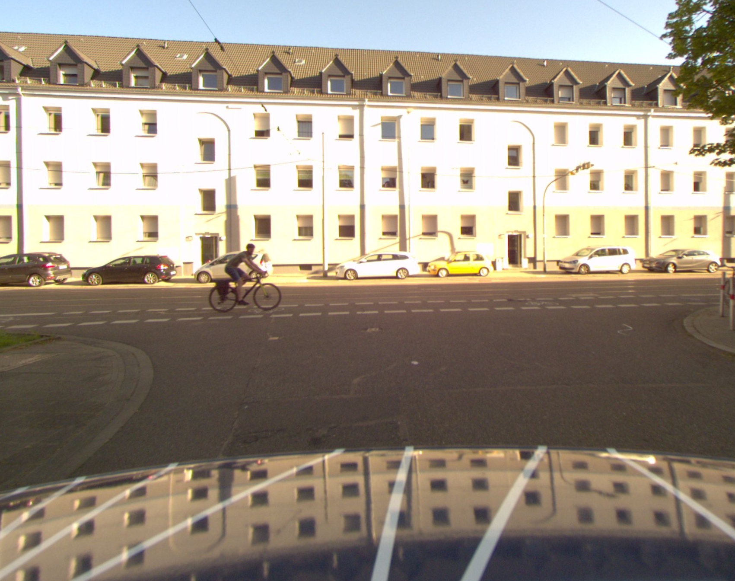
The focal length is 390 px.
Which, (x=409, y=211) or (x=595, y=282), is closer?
(x=595, y=282)

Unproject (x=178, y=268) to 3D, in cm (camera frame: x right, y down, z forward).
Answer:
(-1099, -140, 2470)

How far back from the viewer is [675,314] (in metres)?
9.04

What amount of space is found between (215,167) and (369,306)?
17.3 metres

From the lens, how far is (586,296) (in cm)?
1255

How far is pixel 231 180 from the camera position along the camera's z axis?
947 inches

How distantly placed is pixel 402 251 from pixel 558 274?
9.48 m

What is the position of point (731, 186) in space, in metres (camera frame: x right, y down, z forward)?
(26.00, -7.33, 24.69)

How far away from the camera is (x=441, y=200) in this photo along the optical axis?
24233 mm

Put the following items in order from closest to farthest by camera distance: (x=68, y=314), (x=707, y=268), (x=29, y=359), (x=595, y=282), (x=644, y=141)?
(x=29, y=359)
(x=68, y=314)
(x=595, y=282)
(x=707, y=268)
(x=644, y=141)

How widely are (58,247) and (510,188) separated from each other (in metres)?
27.1

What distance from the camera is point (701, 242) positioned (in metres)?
24.7

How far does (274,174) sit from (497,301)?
17014mm

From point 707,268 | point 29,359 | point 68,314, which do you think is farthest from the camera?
point 707,268

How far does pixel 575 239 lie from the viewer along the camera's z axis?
2461cm

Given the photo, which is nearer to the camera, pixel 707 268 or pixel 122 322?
pixel 122 322

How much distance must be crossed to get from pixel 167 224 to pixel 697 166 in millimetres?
34786

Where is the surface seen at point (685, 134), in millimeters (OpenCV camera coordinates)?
(21992, -10683, 23937)

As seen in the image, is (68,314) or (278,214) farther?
(278,214)

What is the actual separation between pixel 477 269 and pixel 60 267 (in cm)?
2149

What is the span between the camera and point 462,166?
24.0 m

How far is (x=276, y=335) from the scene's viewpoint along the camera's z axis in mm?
8129

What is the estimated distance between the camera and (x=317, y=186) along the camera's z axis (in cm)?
2410
